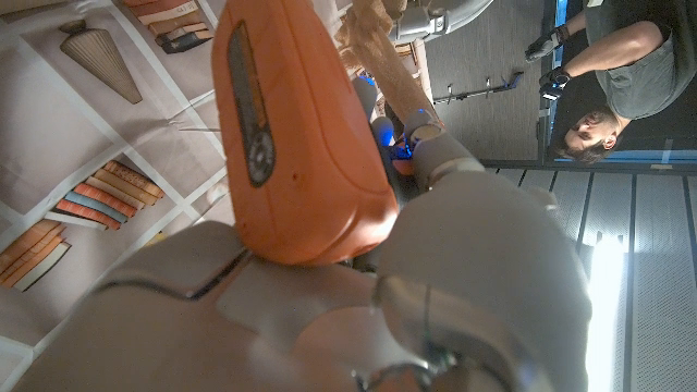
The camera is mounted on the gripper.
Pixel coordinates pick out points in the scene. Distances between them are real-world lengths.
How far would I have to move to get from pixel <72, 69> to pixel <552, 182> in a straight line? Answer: About 233.6 cm
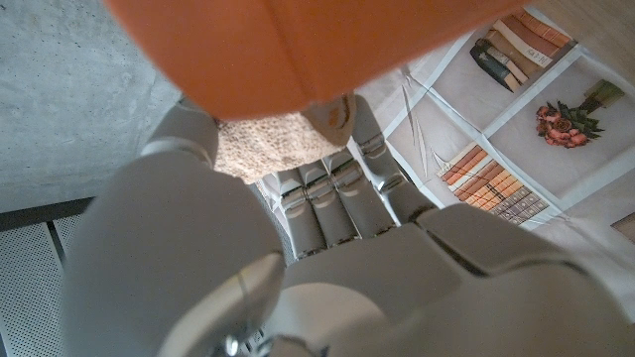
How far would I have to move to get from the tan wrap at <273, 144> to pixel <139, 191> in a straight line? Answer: About 4.9 cm
